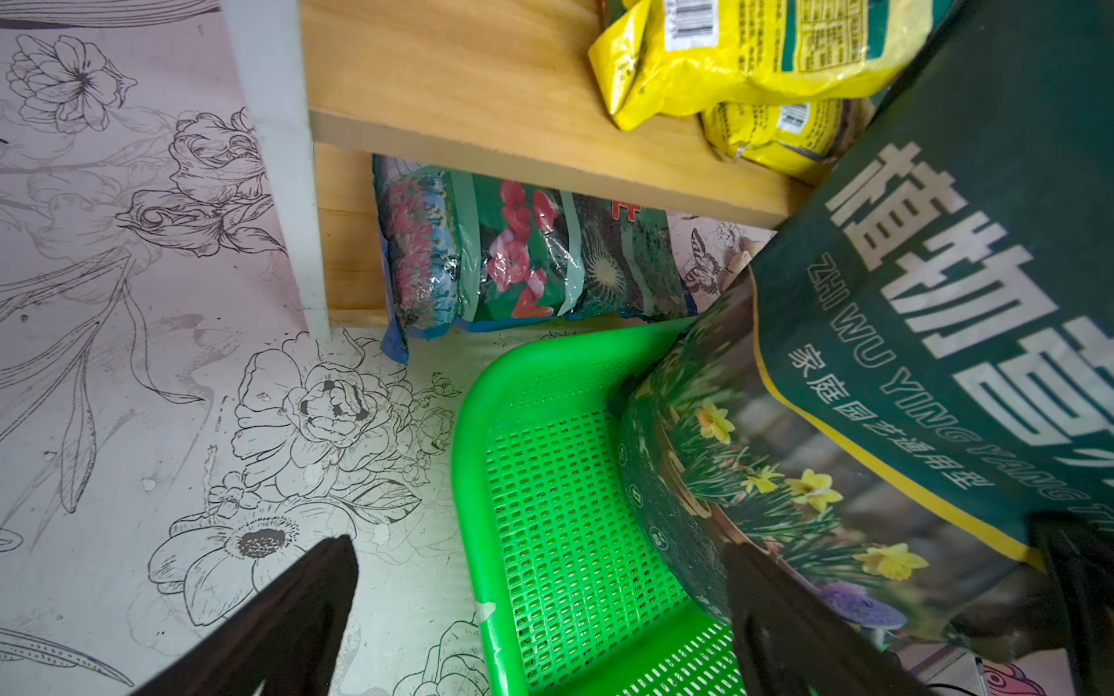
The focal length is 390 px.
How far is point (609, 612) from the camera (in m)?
0.31
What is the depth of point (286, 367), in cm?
25.8
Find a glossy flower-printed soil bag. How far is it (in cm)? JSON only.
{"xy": [879, 404], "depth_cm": 14.5}
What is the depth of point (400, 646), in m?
0.25
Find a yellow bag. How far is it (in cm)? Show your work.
Location: (682, 56)
Edges: (594, 70), (933, 23)
Size in pixels = sqrt((933 - 594)^2 + (70 - 23)^2) = 342 px
Physical size: about 10.9 cm
Depth = focal length * physical size / size in pixels = 390 * 10.9 / 342 = 12.4 cm
